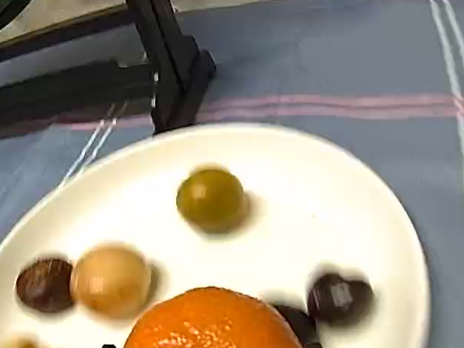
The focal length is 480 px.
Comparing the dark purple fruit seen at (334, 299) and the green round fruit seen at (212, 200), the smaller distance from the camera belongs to the dark purple fruit.
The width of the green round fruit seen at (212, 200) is 39 mm.
